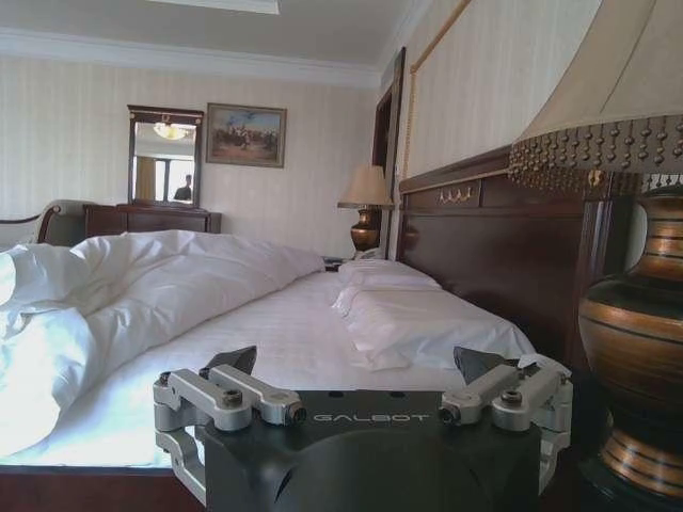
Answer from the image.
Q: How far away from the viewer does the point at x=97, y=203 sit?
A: 4251mm
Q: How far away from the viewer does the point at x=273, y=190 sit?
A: 4386mm
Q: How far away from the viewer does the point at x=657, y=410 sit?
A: 461mm
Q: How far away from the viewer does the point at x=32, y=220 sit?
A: 4167mm
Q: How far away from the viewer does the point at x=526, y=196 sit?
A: 1222mm
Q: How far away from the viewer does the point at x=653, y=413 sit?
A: 466mm
